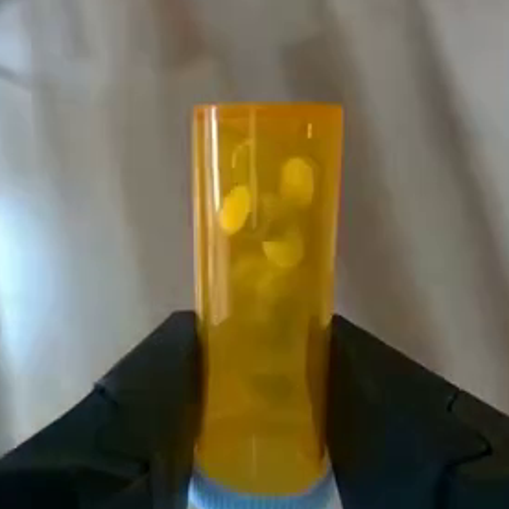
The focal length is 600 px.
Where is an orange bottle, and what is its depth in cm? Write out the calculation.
Pixel: (266, 279)
Edges: (197, 316), (331, 317)
Apparent size = sqrt((331 - 197)^2 + (317 - 316)^2) = 134 px
True size ≈ 2.0 cm
Distance from the camera = focal length * true size / apparent size = 600 * 2.0 / 134 = 9.0 cm
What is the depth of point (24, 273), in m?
0.455
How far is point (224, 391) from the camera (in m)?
0.089
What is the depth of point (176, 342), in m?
0.091
